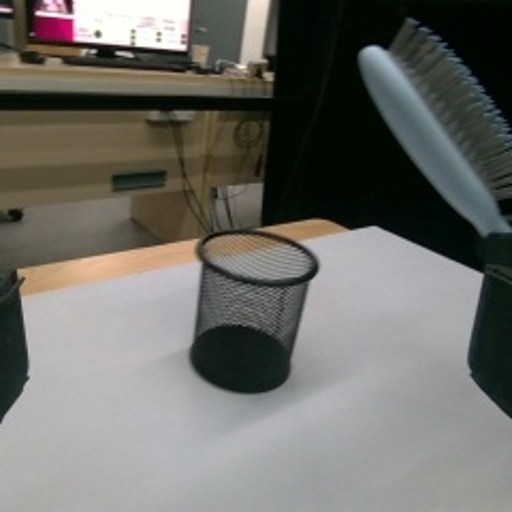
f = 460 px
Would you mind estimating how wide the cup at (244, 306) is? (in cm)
Approximately 8 centimeters.
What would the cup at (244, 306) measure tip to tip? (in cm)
Approximately 13 centimeters.
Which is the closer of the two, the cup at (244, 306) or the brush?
The brush.
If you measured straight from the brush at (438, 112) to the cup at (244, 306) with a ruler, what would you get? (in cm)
Approximately 16 centimeters.
